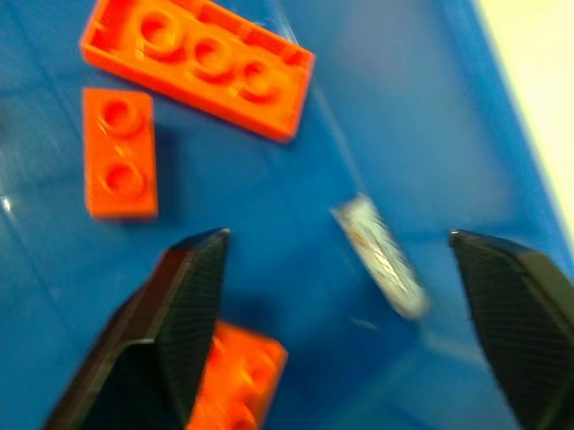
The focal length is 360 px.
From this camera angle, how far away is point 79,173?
10.3 cm

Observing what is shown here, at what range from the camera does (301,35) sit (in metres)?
0.126

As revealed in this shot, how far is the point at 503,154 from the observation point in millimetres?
91

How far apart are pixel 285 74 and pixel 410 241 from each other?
7.6 cm

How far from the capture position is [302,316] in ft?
0.412

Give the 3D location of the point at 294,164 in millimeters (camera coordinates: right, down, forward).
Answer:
(4, -19, 131)

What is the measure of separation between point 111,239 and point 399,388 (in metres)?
0.111

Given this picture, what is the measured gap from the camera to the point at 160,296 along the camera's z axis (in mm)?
65

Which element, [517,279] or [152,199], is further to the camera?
[152,199]

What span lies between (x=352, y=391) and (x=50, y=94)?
14.0 cm

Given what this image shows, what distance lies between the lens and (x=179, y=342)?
65mm

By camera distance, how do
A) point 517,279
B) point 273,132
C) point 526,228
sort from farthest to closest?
point 273,132, point 526,228, point 517,279

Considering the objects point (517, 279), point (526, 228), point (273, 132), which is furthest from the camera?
point (273, 132)

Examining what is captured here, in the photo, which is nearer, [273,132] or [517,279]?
[517,279]

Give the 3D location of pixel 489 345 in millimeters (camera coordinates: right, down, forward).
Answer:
(49, 31, 83)

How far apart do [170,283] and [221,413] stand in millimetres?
53

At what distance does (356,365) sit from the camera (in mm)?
132

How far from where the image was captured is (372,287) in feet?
0.459

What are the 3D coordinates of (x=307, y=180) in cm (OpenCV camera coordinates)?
(0.9, -1.3, 13.3)

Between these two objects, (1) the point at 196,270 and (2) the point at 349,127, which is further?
(2) the point at 349,127

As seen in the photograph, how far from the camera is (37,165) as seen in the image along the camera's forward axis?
0.099 metres

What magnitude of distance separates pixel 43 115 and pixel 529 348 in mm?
133

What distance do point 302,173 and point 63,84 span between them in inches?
3.19
